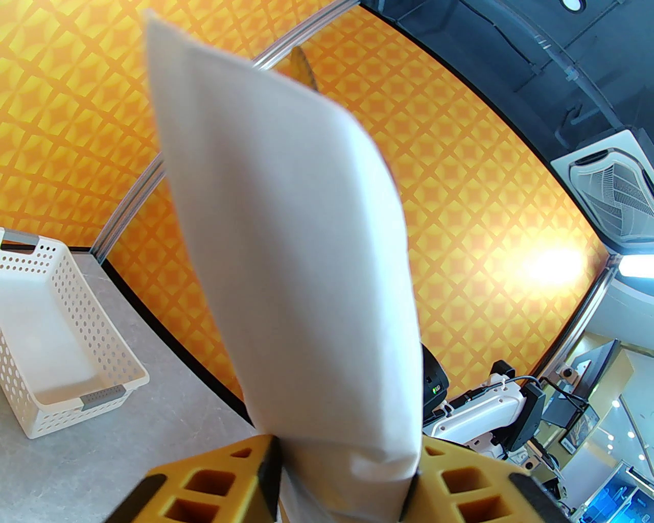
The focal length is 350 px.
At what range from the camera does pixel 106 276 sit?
64.1 cm

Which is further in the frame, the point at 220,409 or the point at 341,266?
the point at 220,409

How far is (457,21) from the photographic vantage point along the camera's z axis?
215.8 centimetres

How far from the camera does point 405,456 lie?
65 mm

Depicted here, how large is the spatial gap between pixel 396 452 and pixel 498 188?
785 millimetres

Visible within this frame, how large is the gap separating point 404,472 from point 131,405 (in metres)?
0.501

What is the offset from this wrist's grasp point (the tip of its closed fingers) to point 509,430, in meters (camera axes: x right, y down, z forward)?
(0.250, 0.168, 0.286)

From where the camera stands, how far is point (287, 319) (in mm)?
62

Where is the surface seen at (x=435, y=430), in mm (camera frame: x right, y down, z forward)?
(110, 164, 316)

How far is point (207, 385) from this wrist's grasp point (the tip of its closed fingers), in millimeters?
665

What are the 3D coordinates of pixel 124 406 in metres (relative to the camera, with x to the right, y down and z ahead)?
(-0.301, 0.198, 0.407)

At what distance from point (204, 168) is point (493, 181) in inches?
31.22

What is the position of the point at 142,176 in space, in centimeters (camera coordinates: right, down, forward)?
(-42.8, -22.1, 67.8)

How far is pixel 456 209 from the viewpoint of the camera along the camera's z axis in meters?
0.713

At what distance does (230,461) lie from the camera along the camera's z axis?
6.8cm

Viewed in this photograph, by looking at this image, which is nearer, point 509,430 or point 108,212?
point 509,430

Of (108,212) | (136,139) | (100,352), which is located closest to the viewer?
(100,352)

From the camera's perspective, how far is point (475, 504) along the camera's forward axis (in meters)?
0.054

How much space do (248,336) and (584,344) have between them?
398.4cm

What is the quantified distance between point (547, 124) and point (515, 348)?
2.539 meters

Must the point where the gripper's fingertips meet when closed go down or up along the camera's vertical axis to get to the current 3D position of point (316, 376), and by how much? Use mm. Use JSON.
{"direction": "up", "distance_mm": 26}

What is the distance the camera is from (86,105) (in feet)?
1.269

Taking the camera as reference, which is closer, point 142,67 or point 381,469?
point 381,469

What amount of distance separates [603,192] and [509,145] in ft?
5.286

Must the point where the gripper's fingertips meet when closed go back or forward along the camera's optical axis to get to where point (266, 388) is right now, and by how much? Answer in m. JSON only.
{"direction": "back", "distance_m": 0.018}

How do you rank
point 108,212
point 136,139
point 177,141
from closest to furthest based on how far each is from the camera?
1. point 177,141
2. point 136,139
3. point 108,212

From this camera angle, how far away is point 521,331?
28.19 inches
